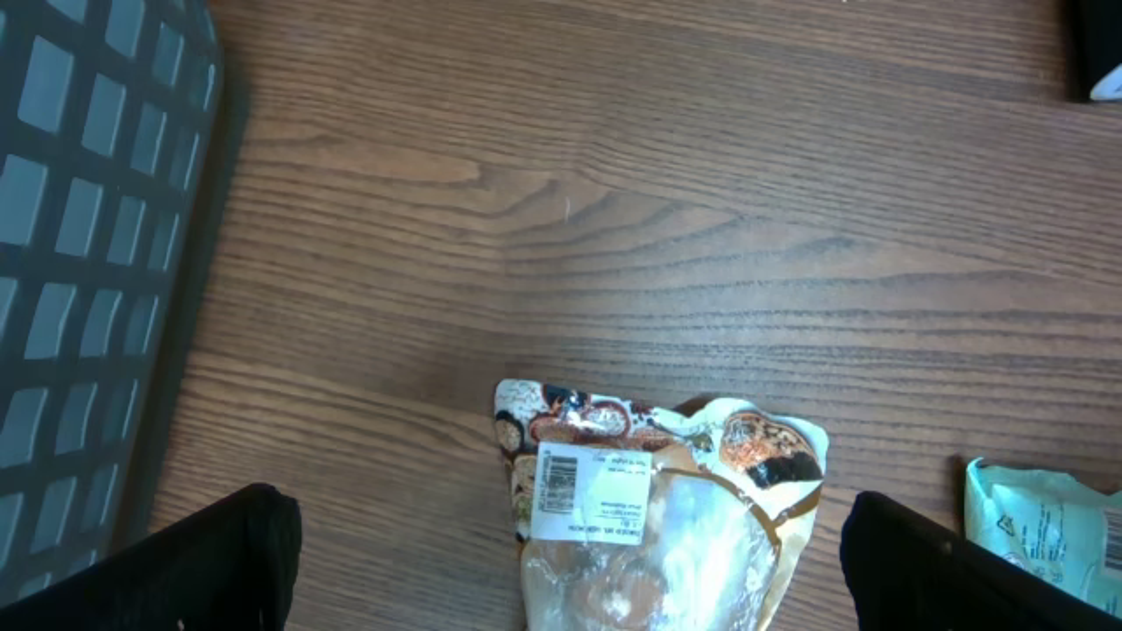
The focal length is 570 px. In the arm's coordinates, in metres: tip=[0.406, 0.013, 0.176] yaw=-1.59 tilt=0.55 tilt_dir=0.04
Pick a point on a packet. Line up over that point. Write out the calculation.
Packet: pixel (663, 498)
Where the gripper would land: (575, 426)
Error right in the picture: about 0.039 m
Error up in the picture: about -0.030 m
Picture right, in the arm's axes = (cos(yaw), sin(yaw)) = (cos(-1.59), sin(-1.59)) = (-0.019, -1.000)
Picture up, in the arm's axes = (-sin(yaw), cos(yaw)) = (1.000, -0.019)
Move = error right * picture right + error up * picture up = 0.039 * (-0.019, -1.000) + (-0.030) * (1.000, -0.019) = (-0.031, -0.038) m
Goal = tip + move = (0.406, 0.013) + (-0.031, -0.038) = (0.375, -0.025) m
Length of the move = sqrt((-0.031)^2 + (-0.038)^2) = 0.049 m
Already lined up (within 0.02 m)? 0.049 >= 0.02, so no
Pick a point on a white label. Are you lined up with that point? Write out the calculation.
White label: pixel (589, 481)
Where the gripper would land: (575, 426)
Error right in the picture: about 0.006 m
Error up in the picture: about -0.022 m
Picture right, in the arm's axes = (cos(yaw), sin(yaw)) = (cos(-1.59), sin(-1.59)) = (-0.019, -1.000)
Picture up, in the arm's axes = (-sin(yaw), cos(yaw)) = (1.000, -0.019)
Move = error right * picture right + error up * picture up = 0.006 * (-0.019, -1.000) + (-0.022) * (1.000, -0.019) = (-0.022, -0.006) m
Goal = tip + move = (0.406, 0.013) + (-0.022, -0.006) = (0.384, 0.007) m
Length of the move = sqrt((-0.022)^2 + (-0.006)^2) = 0.023 m
Lined up (within 0.02 m)? 0.023 >= 0.02, so no
